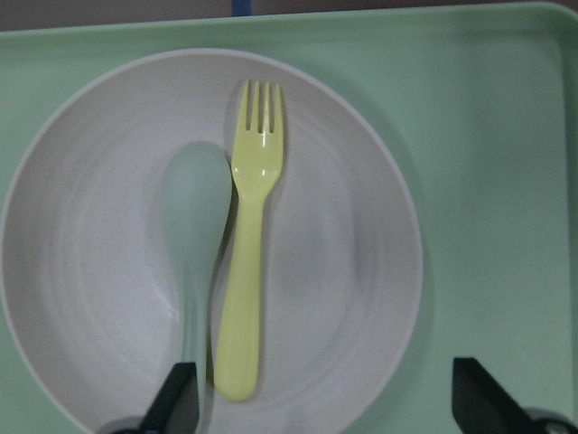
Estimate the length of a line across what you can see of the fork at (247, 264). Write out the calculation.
Real size ≈ 15.5 cm
Endpoints: (235, 400), (264, 83)
Apparent size = √((264 - 235)² + (400 - 83)²) = 318 px
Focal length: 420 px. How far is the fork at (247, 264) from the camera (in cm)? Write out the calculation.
Distance = focal length · real size / apparent size = 420 · 15.5 / 318 = 20.5 cm
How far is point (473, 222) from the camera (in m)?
0.21
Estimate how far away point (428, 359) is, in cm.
20.9
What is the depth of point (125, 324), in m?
0.22
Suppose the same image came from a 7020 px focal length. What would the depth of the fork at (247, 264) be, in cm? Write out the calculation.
Distance = focal length · real size / apparent size = 7020 · 15.5 / 318 = 342.2 cm
